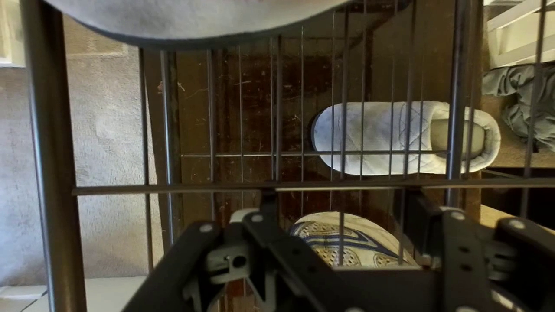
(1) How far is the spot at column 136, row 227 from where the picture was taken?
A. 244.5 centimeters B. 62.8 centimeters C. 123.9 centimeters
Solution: C
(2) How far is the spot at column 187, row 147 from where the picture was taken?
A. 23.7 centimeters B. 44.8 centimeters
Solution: B
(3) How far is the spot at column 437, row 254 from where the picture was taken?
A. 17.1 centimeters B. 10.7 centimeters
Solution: B
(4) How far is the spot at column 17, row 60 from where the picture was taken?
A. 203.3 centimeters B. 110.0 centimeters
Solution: B
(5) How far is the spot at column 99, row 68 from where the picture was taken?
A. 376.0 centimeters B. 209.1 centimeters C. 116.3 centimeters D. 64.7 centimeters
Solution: C
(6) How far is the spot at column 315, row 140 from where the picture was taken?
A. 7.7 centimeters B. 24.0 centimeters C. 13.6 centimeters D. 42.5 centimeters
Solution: D
